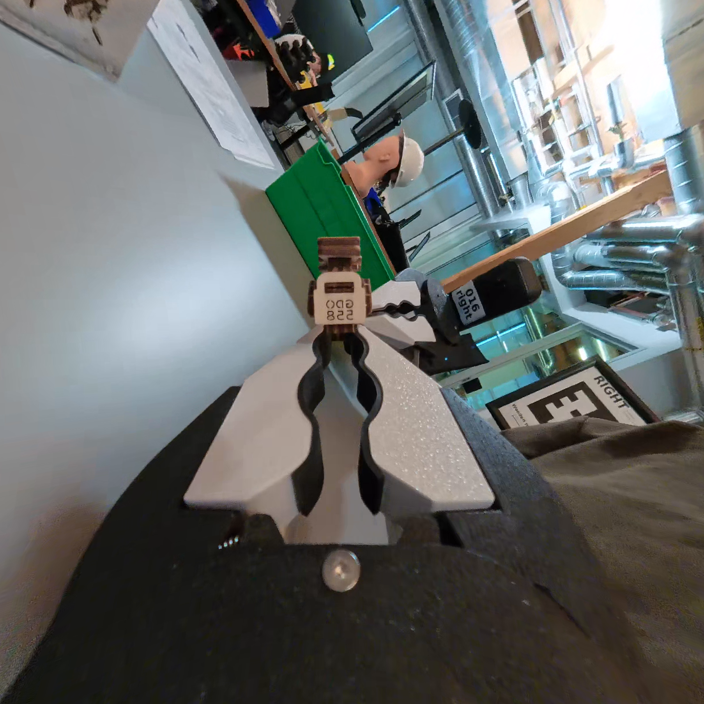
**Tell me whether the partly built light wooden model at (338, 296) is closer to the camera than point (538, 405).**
yes

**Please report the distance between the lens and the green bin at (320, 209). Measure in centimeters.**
44.0 centimeters from the camera.

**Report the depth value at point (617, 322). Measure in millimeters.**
Depth: 3369 millimeters.

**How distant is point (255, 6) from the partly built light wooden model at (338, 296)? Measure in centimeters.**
The distance is about 304.1 centimeters.

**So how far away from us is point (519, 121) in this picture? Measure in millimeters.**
I'd estimate 3895 millimeters.

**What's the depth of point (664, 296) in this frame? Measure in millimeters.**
Roughly 2992 millimeters from the viewpoint.

